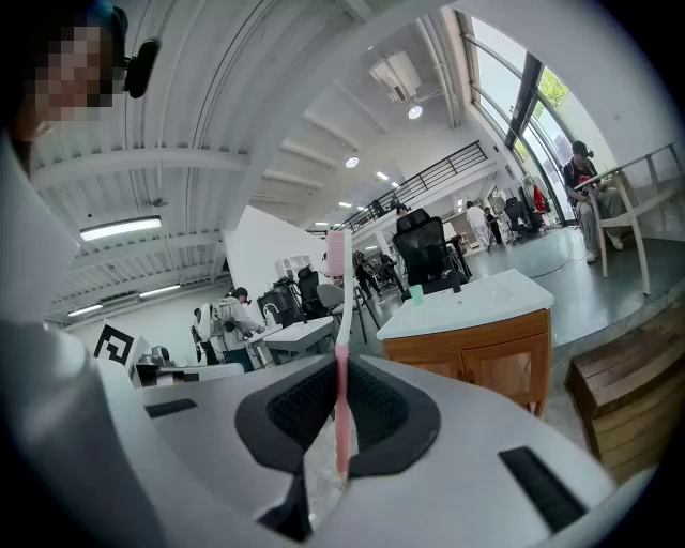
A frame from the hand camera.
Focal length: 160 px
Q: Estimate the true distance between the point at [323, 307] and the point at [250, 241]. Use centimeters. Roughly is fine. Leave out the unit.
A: 225
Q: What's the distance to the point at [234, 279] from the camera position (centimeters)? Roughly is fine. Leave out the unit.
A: 251
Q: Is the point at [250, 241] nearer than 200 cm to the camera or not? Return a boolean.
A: false
